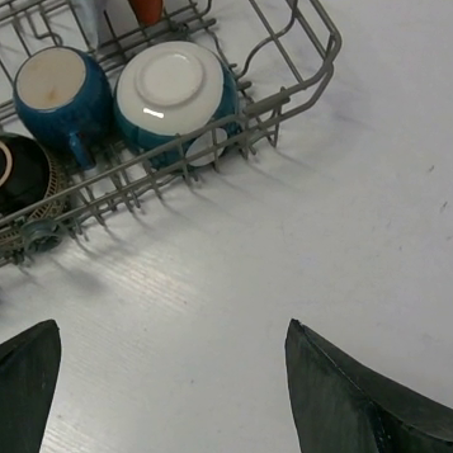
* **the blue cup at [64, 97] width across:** 0.09 metres
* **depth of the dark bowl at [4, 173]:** 0.40 metres
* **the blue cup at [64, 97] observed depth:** 0.41 metres
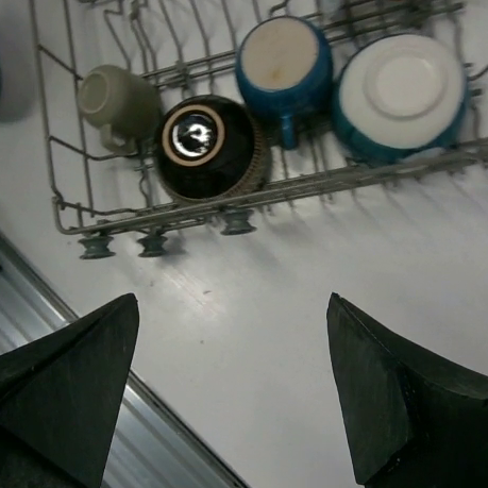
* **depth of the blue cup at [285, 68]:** 0.34 metres
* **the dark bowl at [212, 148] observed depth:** 0.35 metres
